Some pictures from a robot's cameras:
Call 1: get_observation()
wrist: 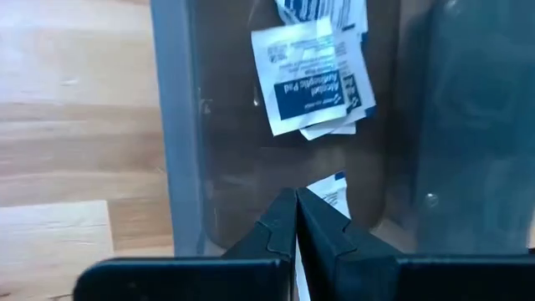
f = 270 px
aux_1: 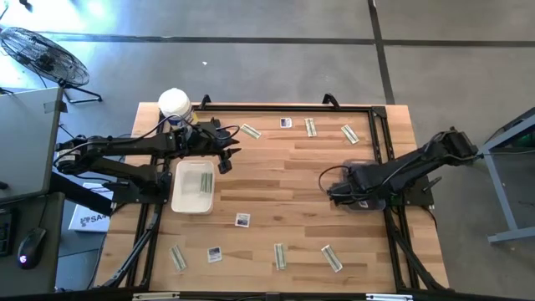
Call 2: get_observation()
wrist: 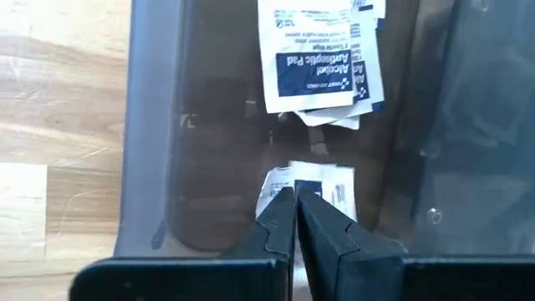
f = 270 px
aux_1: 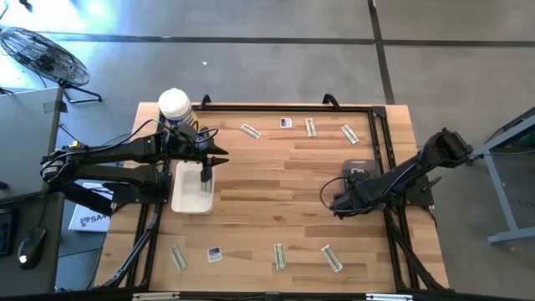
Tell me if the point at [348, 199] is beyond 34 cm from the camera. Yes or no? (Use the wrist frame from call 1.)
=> No
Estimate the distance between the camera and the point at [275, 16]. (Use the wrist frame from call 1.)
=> 14.7 cm
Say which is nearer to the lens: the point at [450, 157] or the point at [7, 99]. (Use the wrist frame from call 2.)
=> The point at [7, 99]
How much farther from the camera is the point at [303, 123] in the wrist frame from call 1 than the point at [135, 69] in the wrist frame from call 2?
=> 2.5 cm
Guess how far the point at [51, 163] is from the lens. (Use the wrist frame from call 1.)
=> 14.3 cm
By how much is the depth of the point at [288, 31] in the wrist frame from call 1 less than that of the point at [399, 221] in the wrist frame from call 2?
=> 2.3 cm
